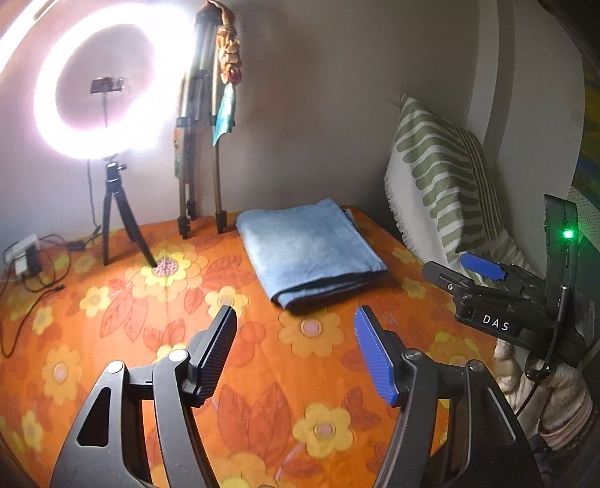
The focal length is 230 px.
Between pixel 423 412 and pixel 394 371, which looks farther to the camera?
pixel 394 371

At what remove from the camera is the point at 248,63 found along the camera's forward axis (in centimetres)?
35.5

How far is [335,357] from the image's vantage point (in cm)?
27.6

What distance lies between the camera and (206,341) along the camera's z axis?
8.1 centimetres

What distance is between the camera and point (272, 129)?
1.543ft

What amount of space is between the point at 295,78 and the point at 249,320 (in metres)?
0.497

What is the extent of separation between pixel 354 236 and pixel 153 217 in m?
0.457

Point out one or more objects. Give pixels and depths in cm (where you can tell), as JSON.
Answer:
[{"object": "green-striped pillow", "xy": [443, 180], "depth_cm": 48.5}, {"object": "charger", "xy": [26, 255]}, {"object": "orange flowered bedspread", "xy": [262, 375], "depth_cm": 24.1}, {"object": "small tripod", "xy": [113, 174], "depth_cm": 26.2}, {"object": "folded tripod", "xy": [217, 175], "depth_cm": 40.5}]

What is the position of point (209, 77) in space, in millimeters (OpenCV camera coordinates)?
(-157, -305, 305)

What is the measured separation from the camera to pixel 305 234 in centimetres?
45.1

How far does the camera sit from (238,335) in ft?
0.928

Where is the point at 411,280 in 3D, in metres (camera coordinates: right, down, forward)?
(0.241, 0.067, 0.437)

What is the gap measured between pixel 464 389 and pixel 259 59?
55.6cm

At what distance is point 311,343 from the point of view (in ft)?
0.953

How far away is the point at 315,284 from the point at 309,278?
0.013 m

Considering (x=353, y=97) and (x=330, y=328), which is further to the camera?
(x=353, y=97)

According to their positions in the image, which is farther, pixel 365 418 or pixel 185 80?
pixel 185 80

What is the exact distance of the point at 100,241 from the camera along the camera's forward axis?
1.238ft
